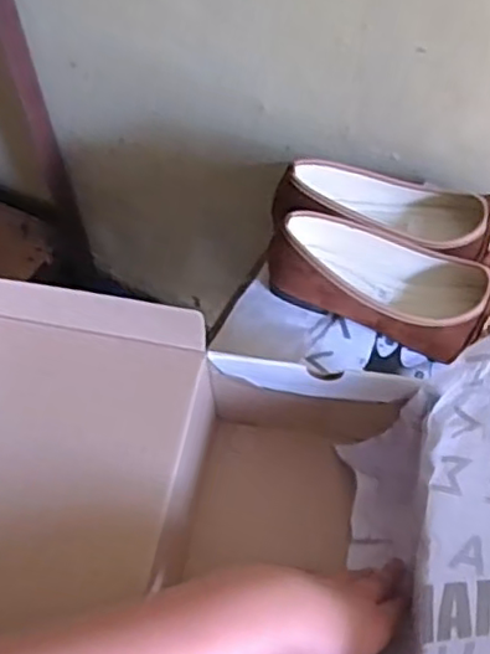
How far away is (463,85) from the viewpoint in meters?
0.619

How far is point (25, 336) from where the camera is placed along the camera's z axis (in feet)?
1.605

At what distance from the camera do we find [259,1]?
668 millimetres

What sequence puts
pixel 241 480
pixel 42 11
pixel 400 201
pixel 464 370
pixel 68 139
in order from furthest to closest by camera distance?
pixel 68 139 > pixel 42 11 > pixel 400 201 > pixel 241 480 > pixel 464 370

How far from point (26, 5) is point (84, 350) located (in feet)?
1.559

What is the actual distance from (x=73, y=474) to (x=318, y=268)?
24.9 cm

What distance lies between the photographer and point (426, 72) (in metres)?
0.627

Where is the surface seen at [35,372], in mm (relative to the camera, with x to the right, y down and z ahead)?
(-134, 30, 483)

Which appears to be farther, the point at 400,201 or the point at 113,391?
the point at 400,201

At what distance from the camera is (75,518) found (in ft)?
1.435

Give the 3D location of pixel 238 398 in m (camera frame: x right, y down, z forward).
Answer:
(-0.005, 0.055, 0.558)

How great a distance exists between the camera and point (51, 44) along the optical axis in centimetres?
82.0

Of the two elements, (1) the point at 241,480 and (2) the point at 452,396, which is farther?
(1) the point at 241,480

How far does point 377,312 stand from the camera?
23.49 inches

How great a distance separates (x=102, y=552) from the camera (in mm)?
422

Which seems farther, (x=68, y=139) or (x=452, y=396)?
(x=68, y=139)

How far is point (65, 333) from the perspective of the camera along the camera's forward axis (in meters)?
0.493

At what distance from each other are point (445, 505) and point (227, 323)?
263 mm

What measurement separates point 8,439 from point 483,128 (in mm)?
455

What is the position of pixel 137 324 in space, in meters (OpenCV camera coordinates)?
(-0.072, -0.001, 0.501)

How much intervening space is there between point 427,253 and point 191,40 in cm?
31.4

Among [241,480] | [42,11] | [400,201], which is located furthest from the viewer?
[42,11]

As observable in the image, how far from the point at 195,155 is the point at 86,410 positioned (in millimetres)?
470
